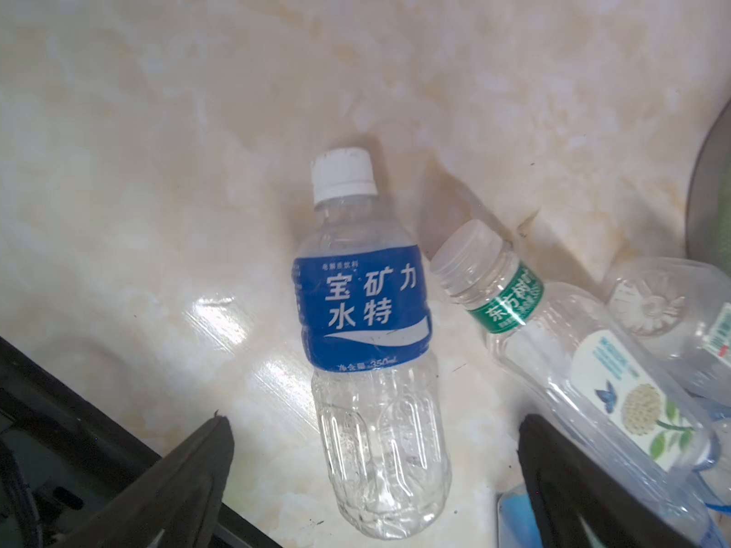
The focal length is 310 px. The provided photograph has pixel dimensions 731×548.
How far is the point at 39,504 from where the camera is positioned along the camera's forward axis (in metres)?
0.175

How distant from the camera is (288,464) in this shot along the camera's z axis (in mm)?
193

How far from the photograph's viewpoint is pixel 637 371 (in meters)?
0.151

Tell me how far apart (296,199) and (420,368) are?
0.354 feet

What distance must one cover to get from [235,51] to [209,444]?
6.78 inches

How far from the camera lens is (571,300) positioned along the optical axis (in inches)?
6.16

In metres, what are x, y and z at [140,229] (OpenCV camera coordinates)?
(-0.119, -0.022, 0.164)

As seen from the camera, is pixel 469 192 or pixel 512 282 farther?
pixel 469 192

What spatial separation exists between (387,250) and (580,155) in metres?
0.163

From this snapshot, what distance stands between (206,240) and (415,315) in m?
0.120

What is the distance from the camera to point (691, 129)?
207mm

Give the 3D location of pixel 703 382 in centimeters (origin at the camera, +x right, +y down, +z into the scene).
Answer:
(20.0, 6.0, 17.8)

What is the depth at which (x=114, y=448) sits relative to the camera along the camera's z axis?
0.579ft

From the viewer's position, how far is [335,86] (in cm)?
16.9

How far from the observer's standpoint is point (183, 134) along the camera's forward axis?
0.161 meters

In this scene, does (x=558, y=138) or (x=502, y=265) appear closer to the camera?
(x=502, y=265)

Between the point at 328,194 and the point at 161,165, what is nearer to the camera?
the point at 328,194

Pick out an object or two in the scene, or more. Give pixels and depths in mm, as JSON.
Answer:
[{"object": "blue-labelled bottle", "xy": [363, 308], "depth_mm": 124}]
